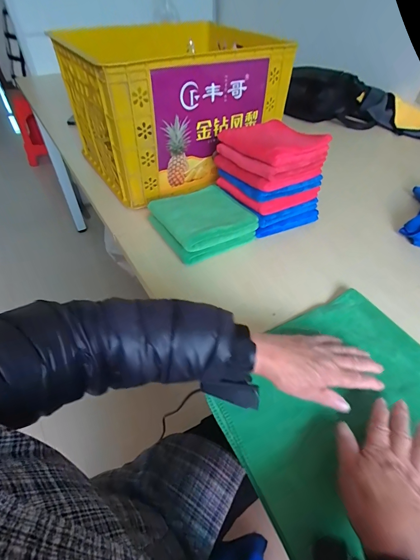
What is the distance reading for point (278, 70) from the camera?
29.62 inches

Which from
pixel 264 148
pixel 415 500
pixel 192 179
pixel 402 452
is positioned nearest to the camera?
pixel 415 500

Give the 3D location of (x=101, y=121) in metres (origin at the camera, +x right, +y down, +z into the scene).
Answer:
(-0.253, -0.369, 0.697)

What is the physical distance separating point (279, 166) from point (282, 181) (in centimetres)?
5.0

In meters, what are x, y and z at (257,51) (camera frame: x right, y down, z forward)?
(0.111, -0.529, 0.692)

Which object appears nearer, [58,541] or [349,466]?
[58,541]

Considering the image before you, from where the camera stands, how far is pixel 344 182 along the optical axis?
816mm

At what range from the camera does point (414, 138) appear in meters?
1.197

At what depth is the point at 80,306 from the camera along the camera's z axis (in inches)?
12.47

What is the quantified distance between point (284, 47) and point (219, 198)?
1.373ft

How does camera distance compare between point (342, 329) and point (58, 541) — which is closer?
point (58, 541)

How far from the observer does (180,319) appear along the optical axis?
0.333m

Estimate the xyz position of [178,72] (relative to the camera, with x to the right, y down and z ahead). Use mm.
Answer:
(-65, -430, 619)

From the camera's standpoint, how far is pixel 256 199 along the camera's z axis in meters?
0.614

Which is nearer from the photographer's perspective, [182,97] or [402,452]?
[402,452]

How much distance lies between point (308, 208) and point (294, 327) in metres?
0.328

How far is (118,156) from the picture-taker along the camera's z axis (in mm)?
687

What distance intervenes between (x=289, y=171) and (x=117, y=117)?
0.371m

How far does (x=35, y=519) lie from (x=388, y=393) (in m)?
0.406

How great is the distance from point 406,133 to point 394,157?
13.0 cm

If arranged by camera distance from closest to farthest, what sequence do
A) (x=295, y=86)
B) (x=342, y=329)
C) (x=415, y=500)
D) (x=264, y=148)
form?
(x=415, y=500) → (x=342, y=329) → (x=264, y=148) → (x=295, y=86)

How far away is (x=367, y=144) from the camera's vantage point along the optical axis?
1.198 metres

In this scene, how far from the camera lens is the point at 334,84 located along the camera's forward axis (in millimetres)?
1353
